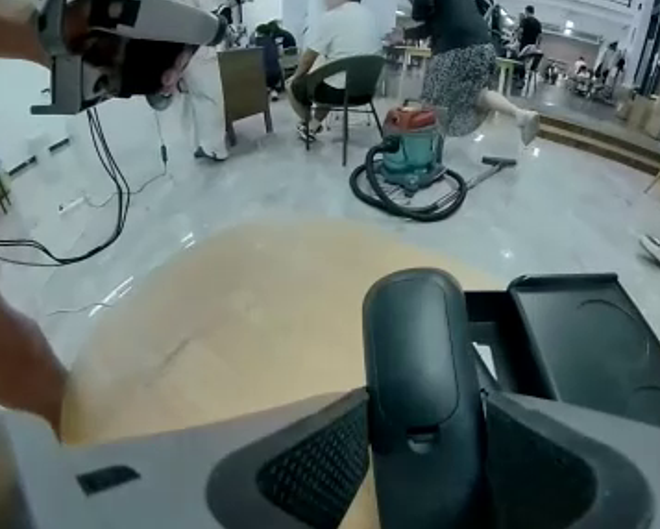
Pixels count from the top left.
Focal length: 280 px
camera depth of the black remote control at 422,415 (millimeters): 89
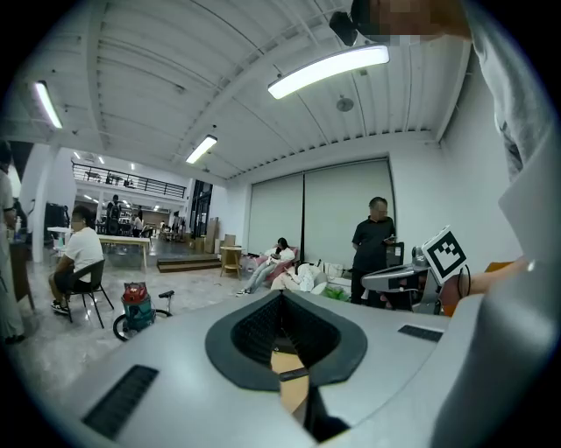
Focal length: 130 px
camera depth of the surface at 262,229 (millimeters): 3569
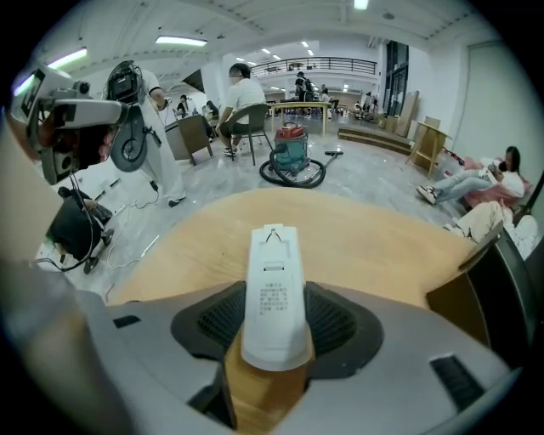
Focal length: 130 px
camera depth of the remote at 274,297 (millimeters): 88
